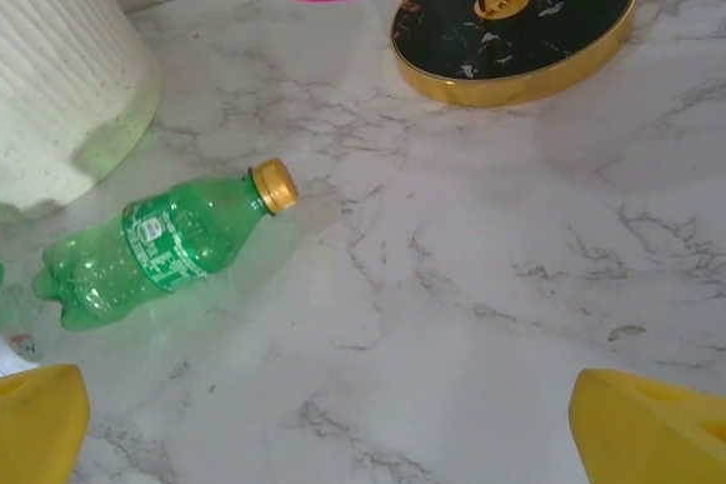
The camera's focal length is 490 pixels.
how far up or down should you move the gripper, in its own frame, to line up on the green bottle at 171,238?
Down: 0.056 metres.
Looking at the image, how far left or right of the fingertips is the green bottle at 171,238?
Left: 0.086 metres.
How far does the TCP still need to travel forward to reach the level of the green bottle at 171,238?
0.164 metres.
